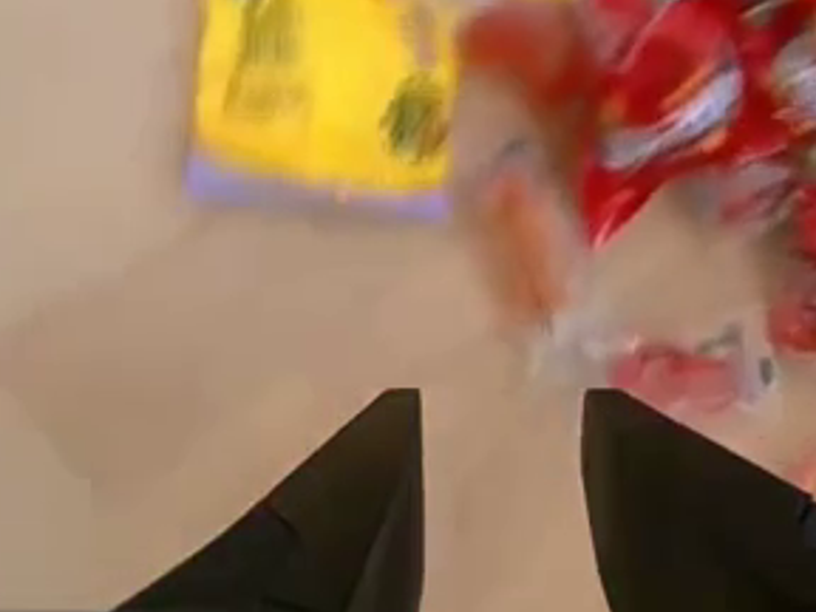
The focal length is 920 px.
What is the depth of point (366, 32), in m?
0.269
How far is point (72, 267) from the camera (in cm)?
24.3
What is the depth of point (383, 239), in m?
0.275
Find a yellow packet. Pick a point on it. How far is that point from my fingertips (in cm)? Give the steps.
Where the fingertips would meet: at (500, 433), depth ≈ 11.0 cm
Yellow packet: at (330, 41), depth ≈ 26.4 cm
Forward = object depth − fingertip depth = 26.4 − 11.0 = 15.4 cm
Right of the fingertips ≈ -3.5 cm
Down from the fingertips ≈ -8.6 cm
Total distance = √(forward² + right² + down²) = √(15.4² + (-3.5)² + (-8.6)²) = 18.0 cm
